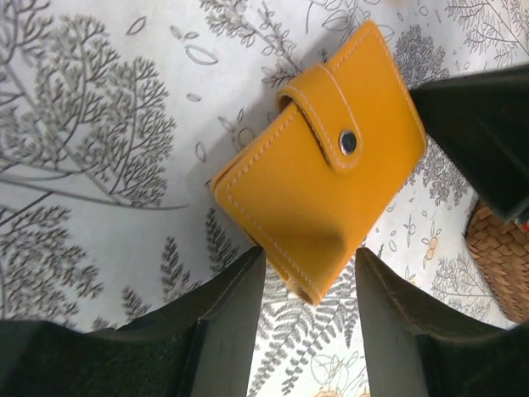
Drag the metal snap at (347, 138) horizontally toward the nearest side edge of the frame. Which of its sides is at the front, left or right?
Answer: right
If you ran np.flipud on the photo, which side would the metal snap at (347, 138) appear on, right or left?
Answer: right
